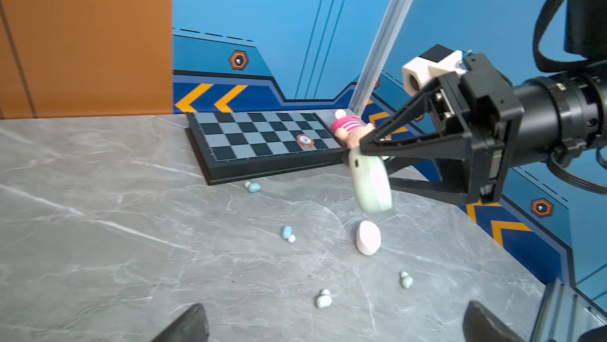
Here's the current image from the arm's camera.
[request] What's the camera depth reading for the pale mint charging case at (369, 183), in mm? Answer in a sentence.
[reply] I'd estimate 196mm.
[request] From this photo, how wide is the pale mint charging case at (369, 183), in mm? Tell me briefly.
[reply] About 28mm across.
[request] How far from the camera would you say the earbuds at (323, 299) is, in mm? Answer in a sentence.
[reply] I'd say 355mm.
